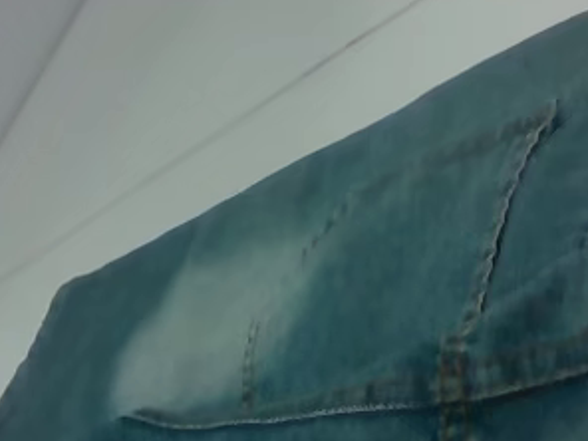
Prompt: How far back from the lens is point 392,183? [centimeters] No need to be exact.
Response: The depth is 45 cm.

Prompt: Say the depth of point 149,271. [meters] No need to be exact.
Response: 0.61 m.

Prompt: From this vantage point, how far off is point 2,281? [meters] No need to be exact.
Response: Close to 0.85 m.

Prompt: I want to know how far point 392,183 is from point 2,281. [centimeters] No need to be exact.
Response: Estimated: 47 cm.

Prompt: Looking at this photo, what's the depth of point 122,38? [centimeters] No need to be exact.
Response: Looks like 106 cm.

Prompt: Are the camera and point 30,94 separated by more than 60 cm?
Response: Yep.

